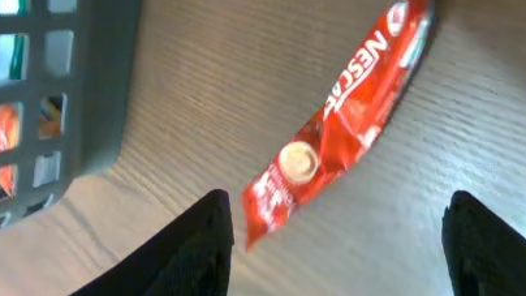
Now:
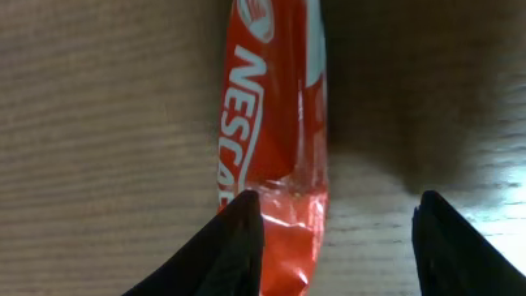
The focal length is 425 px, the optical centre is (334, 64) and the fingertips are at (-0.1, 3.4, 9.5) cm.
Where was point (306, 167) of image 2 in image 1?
[376, 108]
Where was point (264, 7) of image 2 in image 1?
[400, 19]
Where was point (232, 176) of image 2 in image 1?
[340, 92]
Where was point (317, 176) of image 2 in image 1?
[380, 115]
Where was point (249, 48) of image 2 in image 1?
[383, 34]
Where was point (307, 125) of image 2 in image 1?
[390, 86]
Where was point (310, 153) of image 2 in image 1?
[383, 100]
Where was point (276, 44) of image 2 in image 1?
[396, 40]
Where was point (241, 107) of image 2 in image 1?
[363, 60]
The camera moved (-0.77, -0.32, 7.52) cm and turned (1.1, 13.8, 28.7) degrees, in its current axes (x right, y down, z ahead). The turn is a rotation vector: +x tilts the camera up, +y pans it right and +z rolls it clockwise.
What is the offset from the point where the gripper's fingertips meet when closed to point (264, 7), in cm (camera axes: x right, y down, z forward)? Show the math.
In image 1: (400, 19)
Lens distortion: small
With the camera's turn undone = (400, 19) rotated by (-1.1, -13.8, -28.7) degrees = (274, 26)
Parallax in y = 26 − 7 = 19 px
Pixels from centre = 26 − 64 = -38 px
Depth = (focal length × move down − pixels from centre × move ahead) ÷ parallax = (425 × (-0.32) − (-38) × 7.52) ÷ 19 = (-136 − (-285.76)) ÷ 19 = 149.76 ÷ 19 = 7.9 cm
Right of the camera = (x − centre x) × depth ÷ focal length = (264 − 334) × 7.9 ÷ 425 = -1.3 cm
Down from the camera = (y − centre y) × depth ÷ focal length = (7 − 64) × 7.9 ÷ 425 = -1.1 cm
Offset = (right, down, depth) − fingertips = (-1.3, -1.1, 7.9) − (-0.1, 3.4, 9.5) = (-1.2, -4.5, -1.6) cm
If I closed now, would that point be between the fingertips? no
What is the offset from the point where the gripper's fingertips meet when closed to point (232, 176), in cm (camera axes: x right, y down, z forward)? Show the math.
In image 1: (340, 92)
Lens distortion: small
With the camera's turn undone = (340, 92) rotated by (-1.1, -13.8, -28.7) degrees = (256, 120)
Parallax in y = 120 − 176 = -56 px
Pixels from centre = 120 − 64 = 56 px
Depth = (focal length × move down − pixels from centre × move ahead) ÷ parallax = (425 × (-0.32) − 56 × 7.52) ÷ (-56) = (-136 − 421.12) ÷ (-56) = -557.12 ÷ (-56) = 9.9 cm
Right of the camera = (x − centre x) × depth ÷ focal length = (232 − 334) × 9.9 ÷ 425 = -2.4 cm
Down from the camera = (y − centre y) × depth ÷ focal length = (176 − 64) × 9.9 ÷ 425 = 2.6 cm
Offset = (right, down, depth) − fingertips = (-2.4, 2.6, 9.9) − (-0.1, 3.4, 9.5) = (-2.3, -0.8, 0.4) cm
If I closed now, would that point be between the fingertips? maybe
